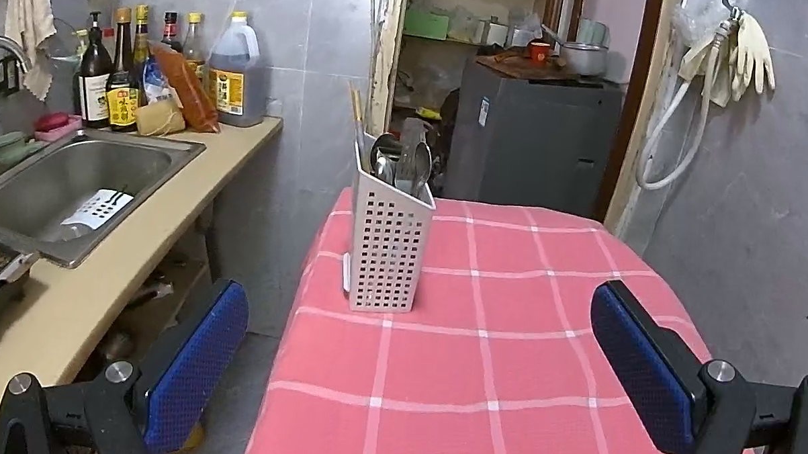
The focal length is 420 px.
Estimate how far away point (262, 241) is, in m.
1.078
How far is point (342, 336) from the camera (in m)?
0.382
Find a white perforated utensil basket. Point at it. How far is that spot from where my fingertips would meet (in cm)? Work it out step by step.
Where the fingertips would meet: pixel (419, 273), depth ≈ 13.1 cm
White perforated utensil basket: pixel (391, 223), depth ≈ 38.5 cm
Ahead = object depth − fingertip depth = 38.5 − 13.1 = 25.4 cm
Right of the fingertips ≈ -2.7 cm
Down from the fingertips ≈ 2.0 cm
Straight-line distance = √(ahead² + right² + down²) = √(25.4² + (-2.7)² + 2.0²) = 25.6 cm
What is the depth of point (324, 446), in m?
0.255
